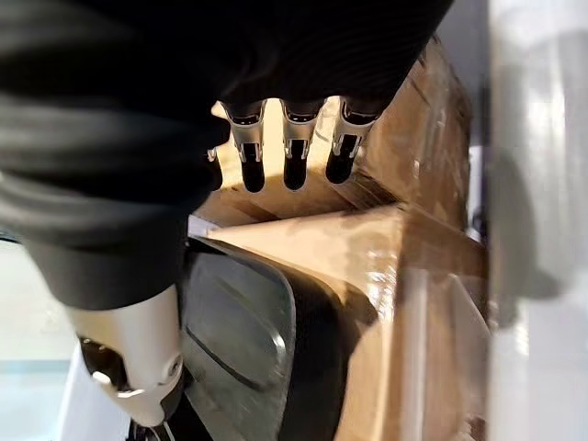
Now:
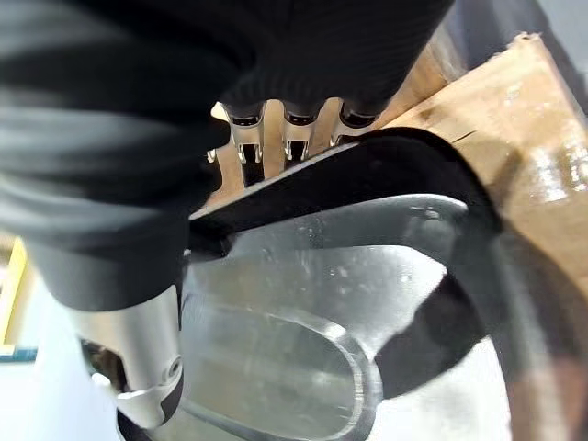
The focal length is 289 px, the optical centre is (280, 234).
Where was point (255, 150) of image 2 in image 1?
on the gripper
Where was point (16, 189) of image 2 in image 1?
on the gripper
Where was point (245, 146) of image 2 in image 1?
on the gripper
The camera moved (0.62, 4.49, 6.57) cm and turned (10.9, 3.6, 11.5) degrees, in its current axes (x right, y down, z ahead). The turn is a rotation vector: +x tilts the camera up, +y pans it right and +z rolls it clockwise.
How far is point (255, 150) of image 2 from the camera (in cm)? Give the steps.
Same point in image 1: it moves with the camera, so can't triangulate
Estimated depth ≈ 15.0 cm
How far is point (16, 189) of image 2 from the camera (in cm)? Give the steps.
Same point in image 1: it moves with the camera, so can't triangulate
Estimated depth ≈ 5.8 cm
